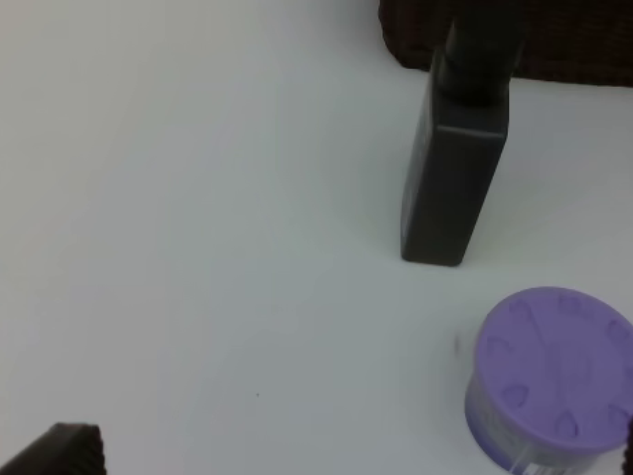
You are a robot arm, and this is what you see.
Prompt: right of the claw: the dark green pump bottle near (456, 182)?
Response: yes

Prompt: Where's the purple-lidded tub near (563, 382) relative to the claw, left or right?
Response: Going by the photo, right.

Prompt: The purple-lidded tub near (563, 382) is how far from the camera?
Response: Maybe 34.6 centimeters.

